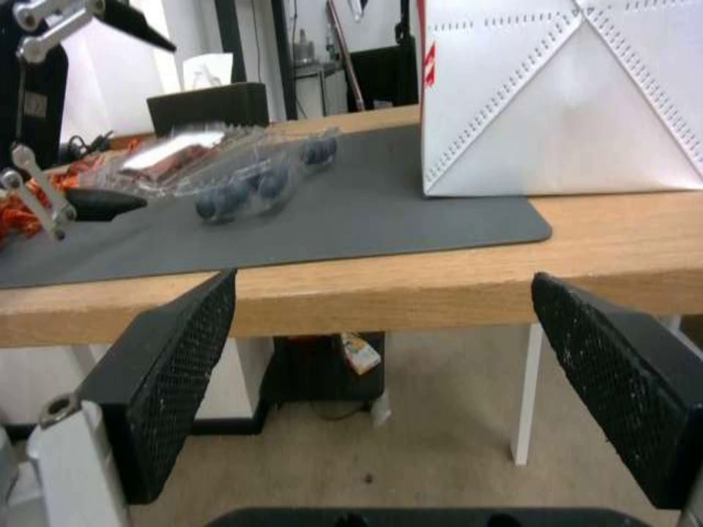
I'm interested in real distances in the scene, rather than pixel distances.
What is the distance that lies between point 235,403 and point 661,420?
1.24m

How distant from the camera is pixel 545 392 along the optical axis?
1205 millimetres

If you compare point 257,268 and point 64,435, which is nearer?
point 64,435

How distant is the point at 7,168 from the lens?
232 mm

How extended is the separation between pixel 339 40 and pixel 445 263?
256.4 centimetres

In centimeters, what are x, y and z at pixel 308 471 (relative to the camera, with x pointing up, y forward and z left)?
(-45.7, 106.9, 13.4)

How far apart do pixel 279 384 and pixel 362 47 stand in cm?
213.3

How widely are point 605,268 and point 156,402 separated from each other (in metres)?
0.21

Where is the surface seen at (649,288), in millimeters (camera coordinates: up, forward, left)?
(-7, 182, -154)

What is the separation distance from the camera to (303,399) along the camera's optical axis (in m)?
1.23

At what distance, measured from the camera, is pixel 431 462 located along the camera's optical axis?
1.05 metres

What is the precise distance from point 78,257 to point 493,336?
4.700 ft

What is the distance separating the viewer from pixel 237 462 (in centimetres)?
112.0

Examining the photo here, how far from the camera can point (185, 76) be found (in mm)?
781

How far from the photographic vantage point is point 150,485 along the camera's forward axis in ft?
0.23

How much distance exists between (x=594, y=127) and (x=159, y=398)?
0.939 feet

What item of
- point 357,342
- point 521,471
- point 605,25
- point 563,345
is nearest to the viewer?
point 563,345

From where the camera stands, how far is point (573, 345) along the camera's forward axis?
97 millimetres

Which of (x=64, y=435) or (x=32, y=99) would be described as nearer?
(x=64, y=435)

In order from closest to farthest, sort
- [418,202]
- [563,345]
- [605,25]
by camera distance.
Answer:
[563,345] → [605,25] → [418,202]

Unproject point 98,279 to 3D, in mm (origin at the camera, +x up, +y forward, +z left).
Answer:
(-6, 258, 187)

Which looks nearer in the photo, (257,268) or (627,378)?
(627,378)

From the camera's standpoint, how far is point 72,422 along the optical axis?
60mm
